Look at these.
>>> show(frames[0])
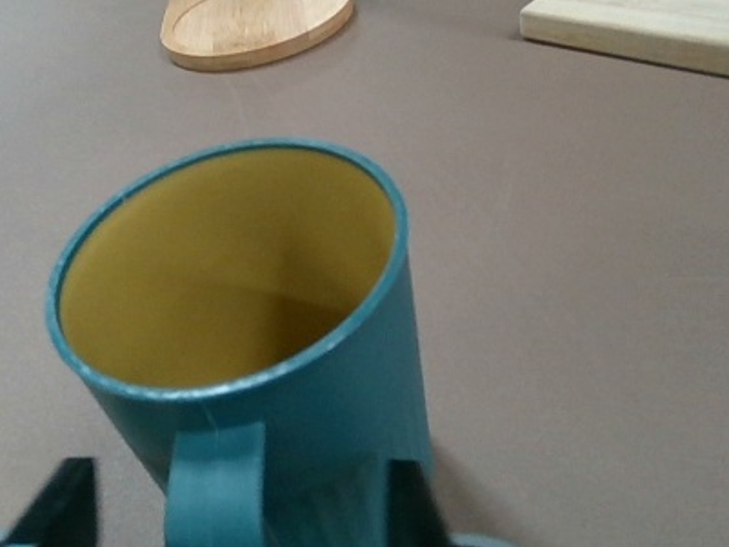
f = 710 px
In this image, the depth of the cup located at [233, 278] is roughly 210 mm.
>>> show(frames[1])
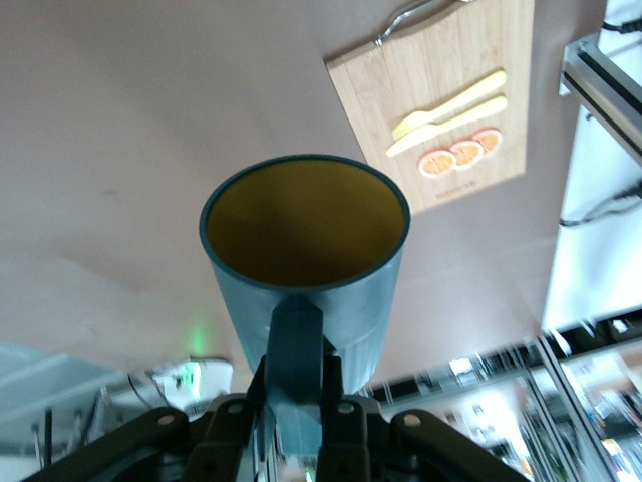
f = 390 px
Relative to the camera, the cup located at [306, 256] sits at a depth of 197 mm.
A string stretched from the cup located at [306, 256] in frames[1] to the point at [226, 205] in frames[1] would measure 51 mm.
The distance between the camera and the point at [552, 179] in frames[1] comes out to 711 mm.
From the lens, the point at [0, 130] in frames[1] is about 460 mm away.
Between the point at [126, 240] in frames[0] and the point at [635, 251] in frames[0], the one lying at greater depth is the point at [635, 251] in frames[0].
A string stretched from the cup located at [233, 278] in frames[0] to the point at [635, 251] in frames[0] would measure 151 mm.
